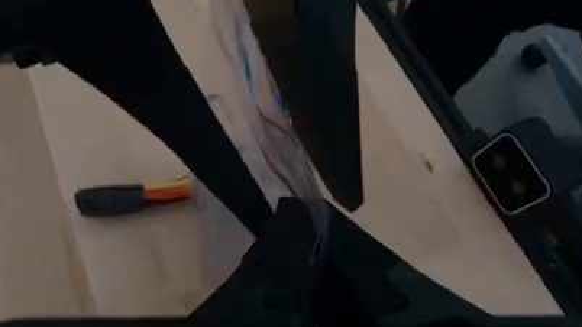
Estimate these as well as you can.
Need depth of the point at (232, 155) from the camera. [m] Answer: 0.101 m
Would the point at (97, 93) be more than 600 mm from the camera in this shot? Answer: no
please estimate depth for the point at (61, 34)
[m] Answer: 0.075 m
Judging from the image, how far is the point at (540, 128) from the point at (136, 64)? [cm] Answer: 25.7 cm
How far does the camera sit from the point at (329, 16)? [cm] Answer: 9.9 cm
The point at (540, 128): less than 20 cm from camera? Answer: no
